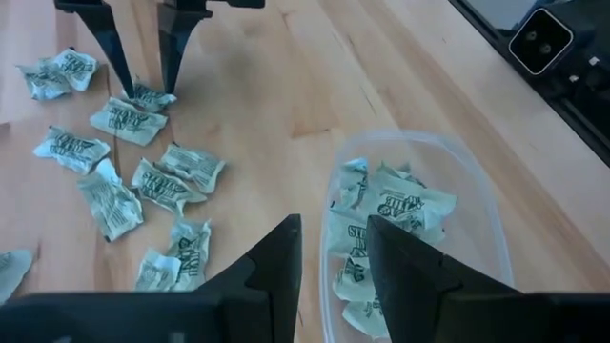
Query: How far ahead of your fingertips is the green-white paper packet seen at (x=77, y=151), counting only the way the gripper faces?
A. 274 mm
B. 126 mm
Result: B
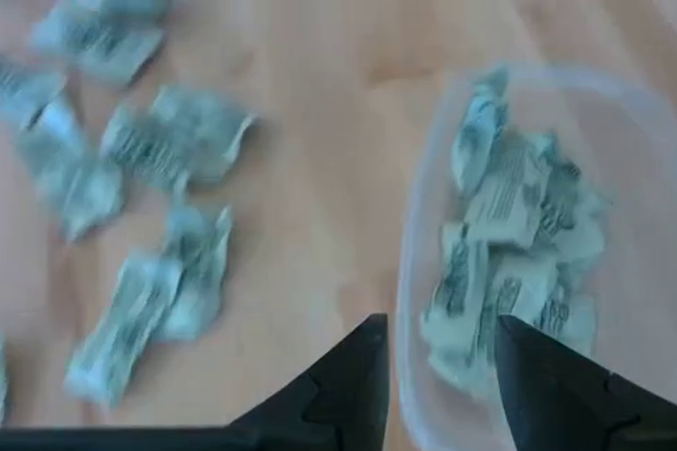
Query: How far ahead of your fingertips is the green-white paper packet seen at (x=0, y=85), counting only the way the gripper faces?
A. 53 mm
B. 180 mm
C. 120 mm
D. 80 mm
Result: C
